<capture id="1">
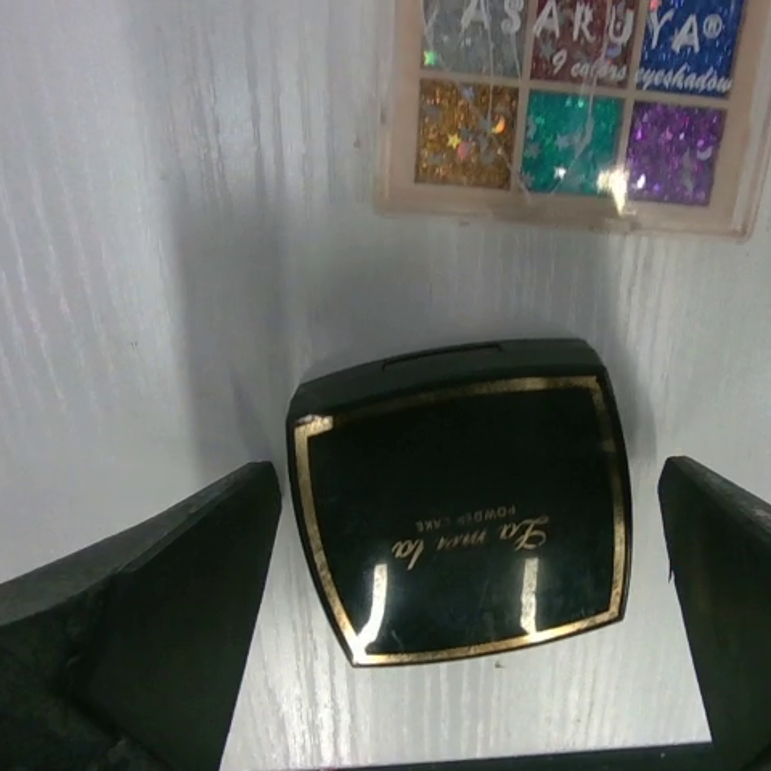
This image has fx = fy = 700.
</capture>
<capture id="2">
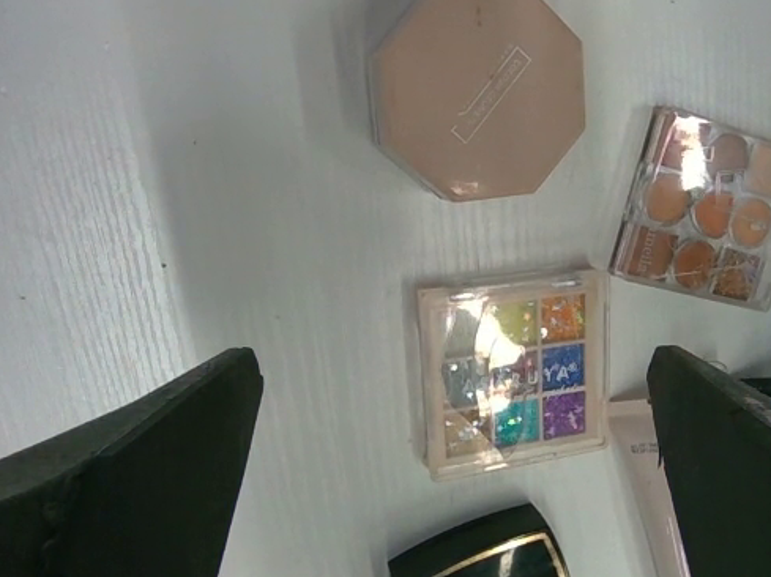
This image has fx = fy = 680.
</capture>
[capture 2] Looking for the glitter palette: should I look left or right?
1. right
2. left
1. right

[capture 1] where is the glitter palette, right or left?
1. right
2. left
1. right

